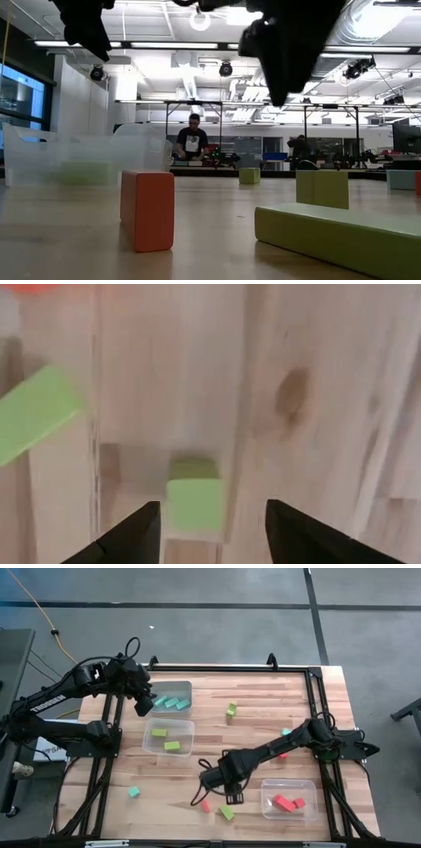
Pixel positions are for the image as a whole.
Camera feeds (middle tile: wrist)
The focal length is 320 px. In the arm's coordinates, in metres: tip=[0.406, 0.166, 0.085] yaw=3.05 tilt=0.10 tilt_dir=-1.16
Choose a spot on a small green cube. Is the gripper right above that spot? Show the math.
Small green cube: at (196, 502)
Where the gripper would land: (212, 450)
Gap right in the image ≈ -0.009 m
Gap up in the image ≈ -0.022 m
Image right, in the arm's axes = (cos(yaw), sin(yaw)) = (cos(3.05), sin(3.05)) = (-0.996, 0.091)
Image up, in the arm's axes = (-sin(yaw), cos(yaw)) = (-0.091, -0.996)
Move = gap right × image right + gap up × image up = -0.009 × (-0.996, 0.091) + (-0.022) × (-0.091, -0.996) = (0.011, 0.021) m
Goal = tip + move = (0.406, 0.166) + (0.011, 0.021) = (0.417, 0.187) m
Distance to move = √(0.011² + 0.021²) = 0.024 m
Lined up (within 0.02 m)? 0.024 ≥ 0.02, so no
